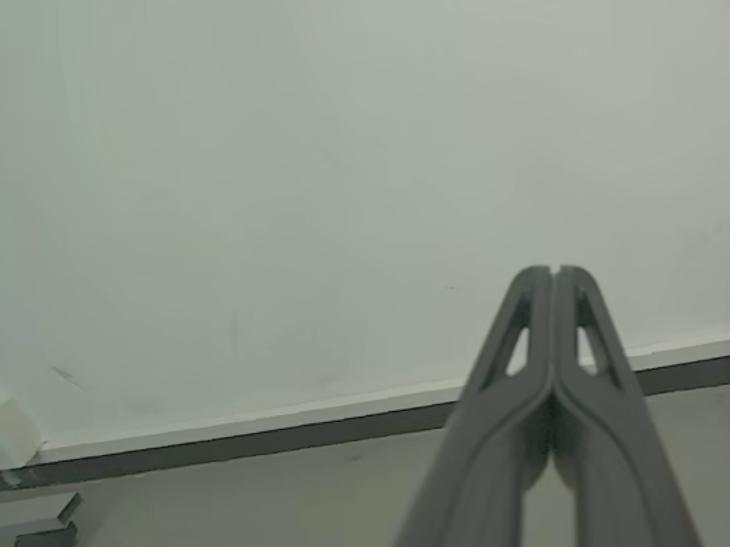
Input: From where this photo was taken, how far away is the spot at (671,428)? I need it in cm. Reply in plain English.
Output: Looking through the camera, the spot at (671,428) is about 70.2cm away.
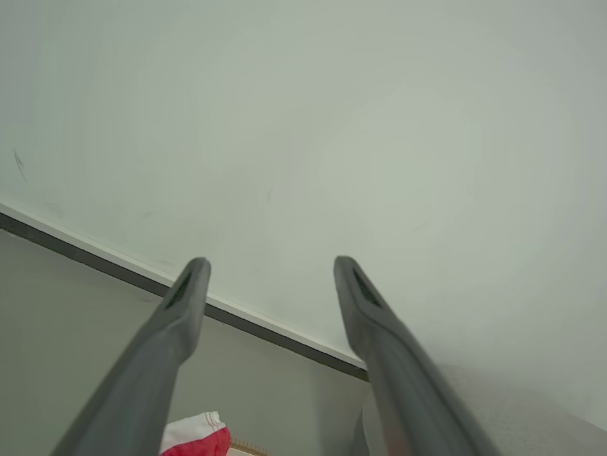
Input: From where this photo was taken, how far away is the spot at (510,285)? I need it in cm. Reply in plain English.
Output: Looking through the camera, the spot at (510,285) is about 83.4cm away.
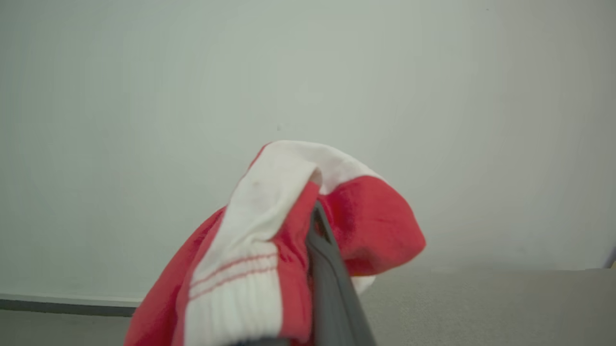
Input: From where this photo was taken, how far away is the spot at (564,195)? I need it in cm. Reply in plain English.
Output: Looking through the camera, the spot at (564,195) is about 72.5cm away.
